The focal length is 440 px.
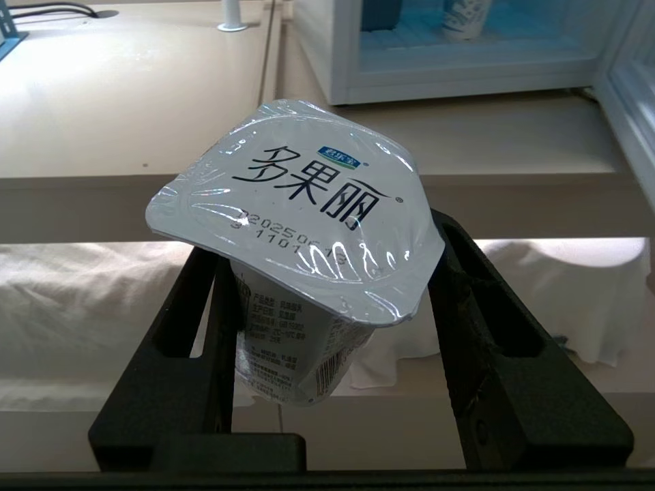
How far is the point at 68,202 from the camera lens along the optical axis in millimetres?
470

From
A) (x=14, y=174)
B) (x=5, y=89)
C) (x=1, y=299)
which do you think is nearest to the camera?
(x=14, y=174)

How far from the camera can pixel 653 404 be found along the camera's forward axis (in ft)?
2.928

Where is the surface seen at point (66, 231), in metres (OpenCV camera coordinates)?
(-0.309, -0.016, 0.499)

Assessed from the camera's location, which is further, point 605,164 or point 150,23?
point 150,23

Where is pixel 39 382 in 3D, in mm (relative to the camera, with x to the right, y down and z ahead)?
(-541, 259, 787)

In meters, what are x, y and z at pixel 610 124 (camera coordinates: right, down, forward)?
(0.316, -0.136, 0.516)

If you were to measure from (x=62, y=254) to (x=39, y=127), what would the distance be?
1.086 ft

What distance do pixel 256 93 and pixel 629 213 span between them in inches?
18.80

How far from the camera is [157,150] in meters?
0.488

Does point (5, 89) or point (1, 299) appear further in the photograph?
point (1, 299)

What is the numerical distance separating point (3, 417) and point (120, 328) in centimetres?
31.5

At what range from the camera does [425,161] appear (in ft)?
1.611

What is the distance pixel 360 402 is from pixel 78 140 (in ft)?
2.114

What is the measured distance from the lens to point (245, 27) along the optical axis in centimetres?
81.0

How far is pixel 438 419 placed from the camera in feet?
2.952

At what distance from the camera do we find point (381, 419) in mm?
889

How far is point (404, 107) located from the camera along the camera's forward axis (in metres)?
0.581

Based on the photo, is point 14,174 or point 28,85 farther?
point 28,85

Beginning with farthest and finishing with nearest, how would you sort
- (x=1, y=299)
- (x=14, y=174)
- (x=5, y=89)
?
1. (x=1, y=299)
2. (x=5, y=89)
3. (x=14, y=174)

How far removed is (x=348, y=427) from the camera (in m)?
0.908

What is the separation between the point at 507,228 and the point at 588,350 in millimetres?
418

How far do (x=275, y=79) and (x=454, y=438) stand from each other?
81.4cm
